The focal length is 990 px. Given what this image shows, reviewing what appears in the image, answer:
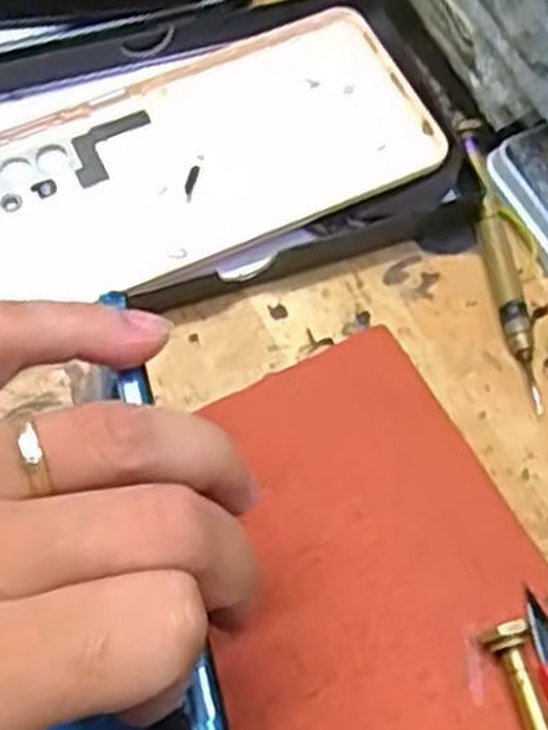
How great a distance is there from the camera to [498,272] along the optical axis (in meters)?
0.341

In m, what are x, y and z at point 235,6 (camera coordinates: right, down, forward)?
(-0.015, -0.129, 0.364)

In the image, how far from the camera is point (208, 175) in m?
0.341

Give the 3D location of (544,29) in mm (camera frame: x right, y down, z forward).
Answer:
(78, -97, 298)

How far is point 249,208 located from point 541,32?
103 millimetres

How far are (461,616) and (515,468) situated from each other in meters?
0.053

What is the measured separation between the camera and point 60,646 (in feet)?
0.575

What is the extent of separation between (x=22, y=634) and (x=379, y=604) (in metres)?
0.136

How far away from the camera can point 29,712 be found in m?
0.174

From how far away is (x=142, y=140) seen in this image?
343 millimetres

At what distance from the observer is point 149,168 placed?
1.108ft

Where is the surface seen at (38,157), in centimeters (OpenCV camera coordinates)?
(-8.1, -7.1, 34.0)

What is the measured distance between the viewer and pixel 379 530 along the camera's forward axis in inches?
11.70

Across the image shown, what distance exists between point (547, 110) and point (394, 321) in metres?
0.081

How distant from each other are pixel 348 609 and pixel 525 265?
0.134 m

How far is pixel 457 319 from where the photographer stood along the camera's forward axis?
13.24 inches

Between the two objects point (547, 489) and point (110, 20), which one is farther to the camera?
point (110, 20)

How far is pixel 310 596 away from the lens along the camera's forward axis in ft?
0.937

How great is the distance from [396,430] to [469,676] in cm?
7.6
